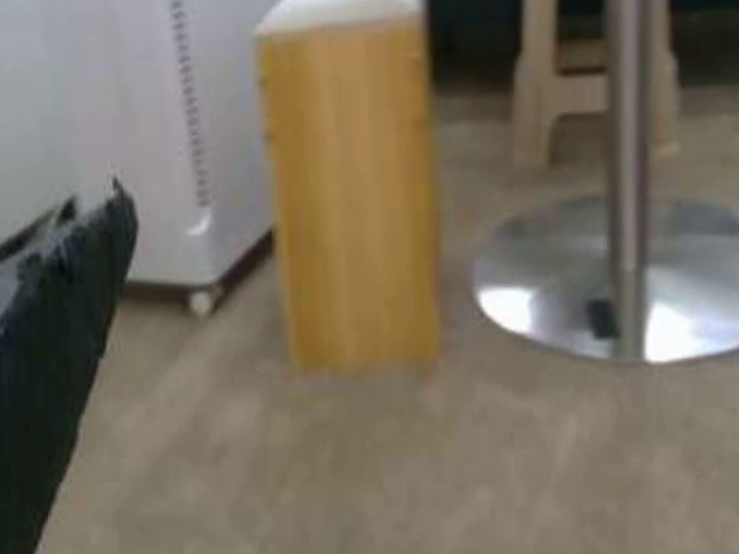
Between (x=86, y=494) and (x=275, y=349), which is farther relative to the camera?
(x=275, y=349)

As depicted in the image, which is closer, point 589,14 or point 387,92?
point 387,92

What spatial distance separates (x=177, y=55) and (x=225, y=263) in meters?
0.29

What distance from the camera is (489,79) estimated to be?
2.33 metres

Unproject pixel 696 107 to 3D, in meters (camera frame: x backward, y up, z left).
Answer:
(-1.912, 0.333, -0.851)

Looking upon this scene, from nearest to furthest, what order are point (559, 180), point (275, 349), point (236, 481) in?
point (236, 481) < point (275, 349) < point (559, 180)

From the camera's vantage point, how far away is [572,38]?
1.78 meters

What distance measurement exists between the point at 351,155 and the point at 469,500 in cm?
38.1

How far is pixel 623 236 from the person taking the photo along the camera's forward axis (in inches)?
45.89

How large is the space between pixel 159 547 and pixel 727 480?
0.64 m

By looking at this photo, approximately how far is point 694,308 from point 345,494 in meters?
0.56

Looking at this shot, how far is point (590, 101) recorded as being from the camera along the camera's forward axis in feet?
5.37

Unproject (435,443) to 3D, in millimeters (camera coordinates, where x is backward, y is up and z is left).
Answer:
(-960, -155, -84)

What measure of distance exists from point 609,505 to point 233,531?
426mm

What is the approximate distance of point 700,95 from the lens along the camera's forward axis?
197.7 centimetres

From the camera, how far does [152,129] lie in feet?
4.04

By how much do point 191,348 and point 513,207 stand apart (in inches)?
26.60

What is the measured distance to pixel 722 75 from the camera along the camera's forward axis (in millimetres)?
2110

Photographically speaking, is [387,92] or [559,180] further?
[559,180]

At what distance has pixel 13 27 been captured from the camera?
5.260ft

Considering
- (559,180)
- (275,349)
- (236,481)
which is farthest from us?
(559,180)

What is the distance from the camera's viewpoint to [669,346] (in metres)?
1.02

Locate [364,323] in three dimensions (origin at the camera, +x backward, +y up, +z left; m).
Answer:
(-1.101, -0.048, 0.007)
